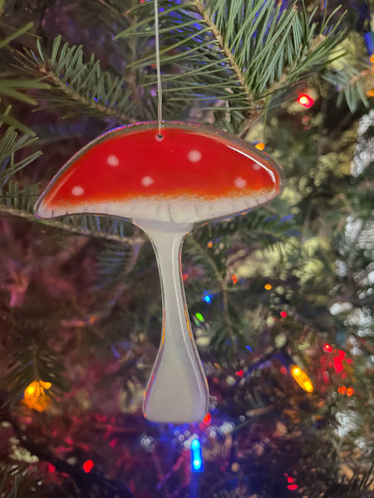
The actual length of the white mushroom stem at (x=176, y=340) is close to 69 millimeters.
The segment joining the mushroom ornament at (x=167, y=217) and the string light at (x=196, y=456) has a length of 141 millimeters.
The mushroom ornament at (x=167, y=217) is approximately 83 millimeters in width.
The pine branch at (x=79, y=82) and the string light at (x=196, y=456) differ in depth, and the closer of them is the pine branch.
